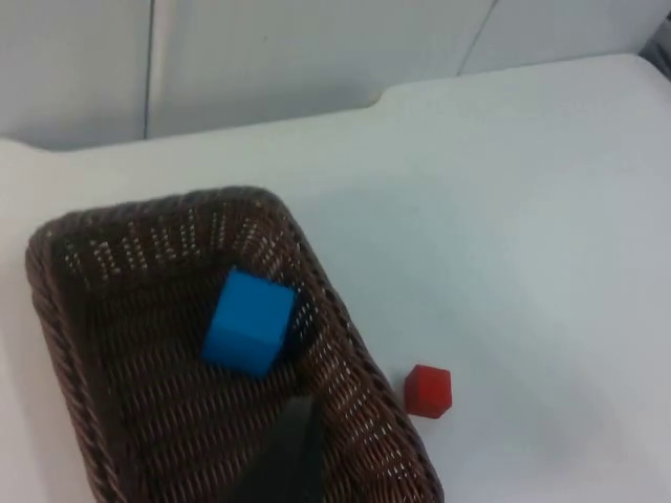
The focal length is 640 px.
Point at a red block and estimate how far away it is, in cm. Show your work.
Position in the image: (428, 389)
Opposite edges: (427, 366), (427, 417)
Size in pixels = 417 − 366 = 51 px
Actual size ≈ 3.9 cm
Distance = focal length × actual size / size in pixels = 640 × 3.9 / 51 = 48.9 cm
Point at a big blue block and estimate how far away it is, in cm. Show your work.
Position in the image: (249, 322)
Opposite edges: (234, 370), (265, 278)
Size in pixels = √((265 − 234)² + (370 − 278)²) = 97 px
Actual size ≈ 6.9 cm
Distance = focal length × actual size / size in pixels = 640 × 6.9 / 97 = 45.5 cm
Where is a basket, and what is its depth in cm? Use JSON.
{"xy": [126, 419], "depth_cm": 43.5}
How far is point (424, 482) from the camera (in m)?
0.408
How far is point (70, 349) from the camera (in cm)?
39.0
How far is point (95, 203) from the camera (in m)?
0.545
